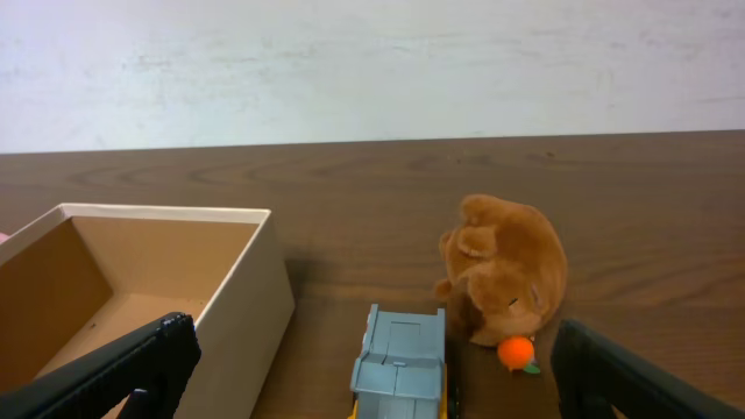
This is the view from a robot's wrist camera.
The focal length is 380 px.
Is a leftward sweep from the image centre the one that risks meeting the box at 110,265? yes
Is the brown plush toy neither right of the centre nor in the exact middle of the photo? no
